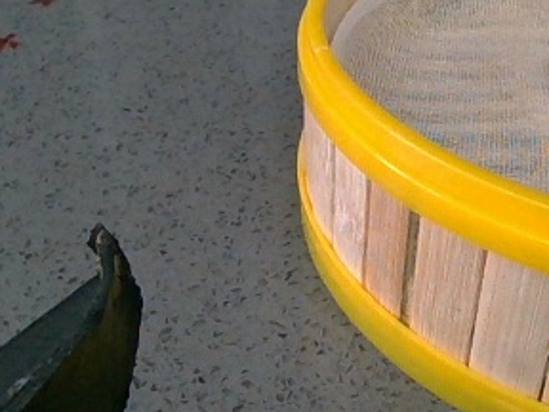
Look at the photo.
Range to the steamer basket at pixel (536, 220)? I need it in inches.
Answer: ~5.9 in
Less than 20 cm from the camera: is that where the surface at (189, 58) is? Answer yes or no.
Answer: No
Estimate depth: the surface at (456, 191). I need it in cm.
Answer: ~15.9 cm
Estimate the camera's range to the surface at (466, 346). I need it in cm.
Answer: ~17.8 cm
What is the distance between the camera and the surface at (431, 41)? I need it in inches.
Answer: ~11.3 in
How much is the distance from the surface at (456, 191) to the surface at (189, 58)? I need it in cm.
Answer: ~21.3 cm
